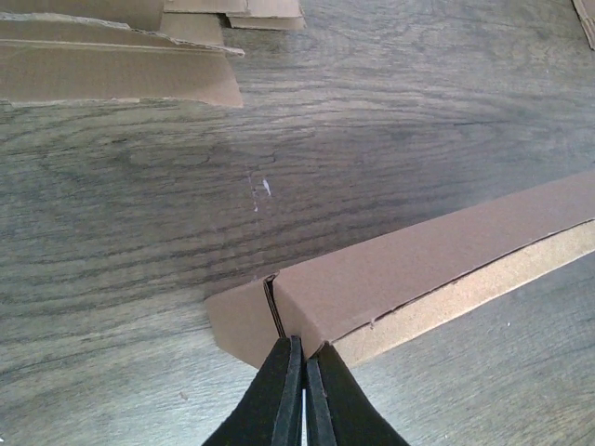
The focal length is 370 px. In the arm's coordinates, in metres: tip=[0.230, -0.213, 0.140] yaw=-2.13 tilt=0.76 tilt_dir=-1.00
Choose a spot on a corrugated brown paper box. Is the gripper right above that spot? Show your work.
Corrugated brown paper box: pixel (368, 296)
Where the gripper would land: (226, 336)
Gap right in the picture ≈ 0.020 m
Gap up in the picture ≈ 0.016 m
Picture right, in the arm's axes = (cos(yaw), sin(yaw)) = (cos(-2.13), sin(-2.13)) = (-0.531, -0.848)
Picture up, in the arm's axes = (-sin(yaw), cos(yaw)) = (0.848, -0.531)
Move = gap right * picture right + gap up * picture up = 0.020 * (-0.531, -0.848) + 0.016 * (0.848, -0.531) = (0.003, -0.025) m
New position = tip + move = (0.230, -0.213) + (0.003, -0.025) = (0.233, -0.238) m
Length of the move = sqrt(0.003^2 + (-0.025)^2) = 0.025 m
Lined up (within 0.02 m)? 0.025 >= 0.02, so no
